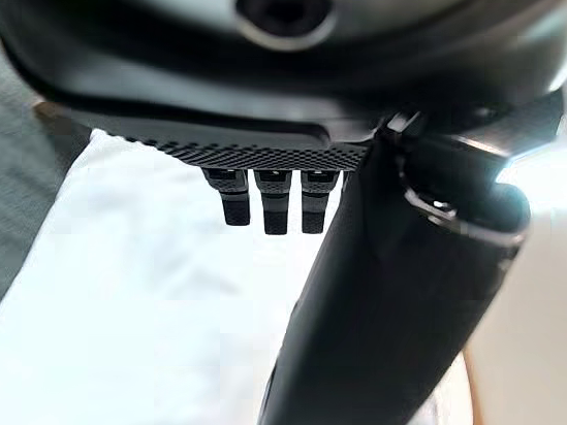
(1) Which is at less depth: the surface at x=424, y=215 or the surface at x=271, y=413?
Solution: The surface at x=424, y=215.
(2) What depth would a depth sensor at the camera report for the surface at x=457, y=120?
Solution: Around 58 millimetres.
(3) Is the separation between the surface at x=418, y=339 and the camera under 40 millimetres? Yes or no?
Solution: No.
(4) How far is the surface at x=351, y=276 from where the picture was taken?
Solution: Around 66 millimetres.
(5) Find the depth of the surface at x=442, y=323.
Solution: Around 63 millimetres.
(6) What's the z-distance of the surface at x=253, y=148 from the camera?
Solution: Around 77 millimetres.
